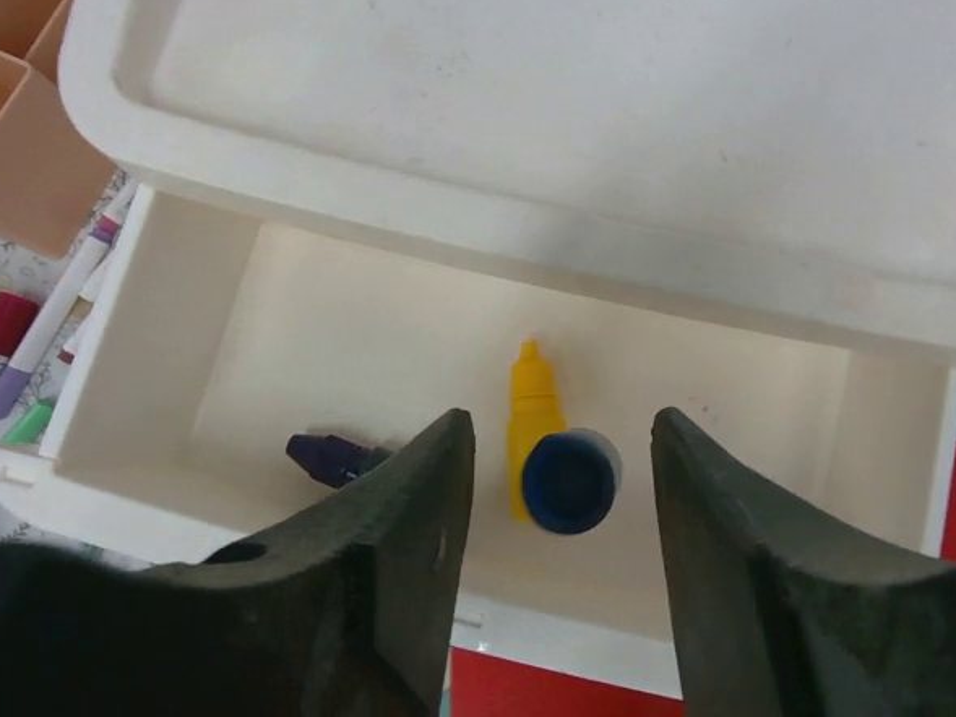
fingertip distance (the yellow bottle) (centimetres) = 9.3
